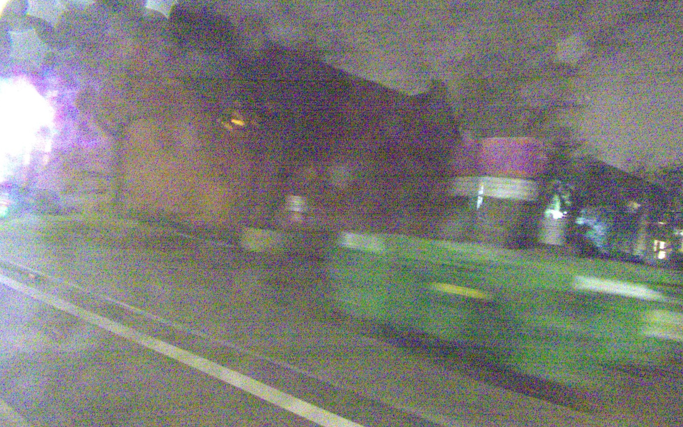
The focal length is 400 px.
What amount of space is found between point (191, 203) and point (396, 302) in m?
22.4

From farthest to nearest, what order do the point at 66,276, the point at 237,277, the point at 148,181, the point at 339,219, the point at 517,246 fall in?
the point at 339,219 > the point at 148,181 > the point at 517,246 > the point at 237,277 > the point at 66,276

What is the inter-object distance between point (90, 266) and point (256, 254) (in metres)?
7.43

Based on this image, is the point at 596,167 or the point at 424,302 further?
the point at 596,167

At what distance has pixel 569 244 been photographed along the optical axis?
64.1 feet

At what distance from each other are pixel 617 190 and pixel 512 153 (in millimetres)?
57404

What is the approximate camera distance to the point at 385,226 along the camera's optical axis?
3321cm

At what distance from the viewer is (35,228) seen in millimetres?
11343

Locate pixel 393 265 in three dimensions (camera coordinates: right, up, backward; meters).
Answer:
(0.69, -0.67, -5.25)

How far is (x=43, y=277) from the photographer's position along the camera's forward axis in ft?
25.1

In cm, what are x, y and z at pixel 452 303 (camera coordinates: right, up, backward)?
(138, -107, -486)

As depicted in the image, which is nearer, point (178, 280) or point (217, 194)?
point (178, 280)

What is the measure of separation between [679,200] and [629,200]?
20113 mm

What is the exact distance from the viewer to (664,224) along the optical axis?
63645 millimetres

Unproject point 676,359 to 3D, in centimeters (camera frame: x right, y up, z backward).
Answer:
(505, -211, -582)

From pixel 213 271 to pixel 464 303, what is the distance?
24.5 feet

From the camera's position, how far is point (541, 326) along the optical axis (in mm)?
3857

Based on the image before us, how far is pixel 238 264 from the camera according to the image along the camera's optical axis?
12.5 meters

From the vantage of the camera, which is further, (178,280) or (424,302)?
(178,280)

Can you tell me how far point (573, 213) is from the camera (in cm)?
5695

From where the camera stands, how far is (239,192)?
2687 centimetres

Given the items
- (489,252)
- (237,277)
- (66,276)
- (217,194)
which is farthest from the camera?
(217,194)

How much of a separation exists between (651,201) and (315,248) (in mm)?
45398
